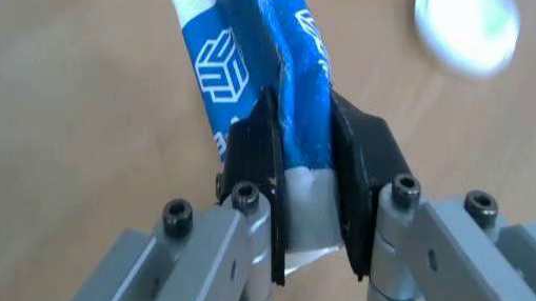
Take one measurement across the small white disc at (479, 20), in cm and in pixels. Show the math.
Real span ≈ 11.7 cm
Edge pixels: (413, 9), (519, 27)
Apparent span = sqrt((519 - 413)^2 + (27 - 9)^2) = 108 px
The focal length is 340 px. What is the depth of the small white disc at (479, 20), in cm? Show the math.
Distance from the camera = focal length * real span / apparent span = 340 * 11.7 / 108 = 36.8 cm
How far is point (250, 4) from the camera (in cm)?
13.0
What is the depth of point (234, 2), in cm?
14.0
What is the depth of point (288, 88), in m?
0.119
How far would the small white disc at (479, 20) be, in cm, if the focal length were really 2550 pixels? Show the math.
Distance from the camera = focal length * real span / apparent span = 2550 * 11.7 / 108 = 276.2 cm
